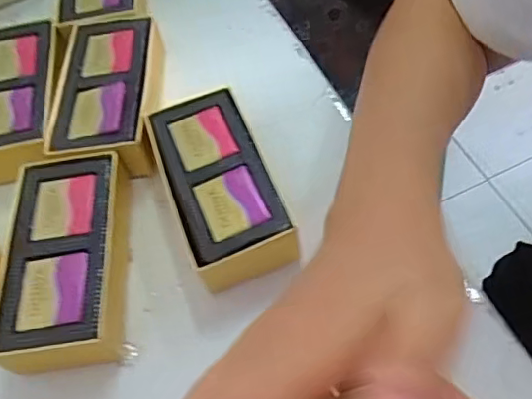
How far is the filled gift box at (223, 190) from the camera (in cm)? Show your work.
Opposite edges: (184, 100), (258, 276)
Real size ≈ 10.9 cm
Size in the image = √((258 − 184)² + (276 − 100)²) = 191 px
Focal length ≈ 570 px
Distance from the camera = focal length × real size ÷ size in the image = 570 × 10.9 ÷ 191 = 32.5 cm
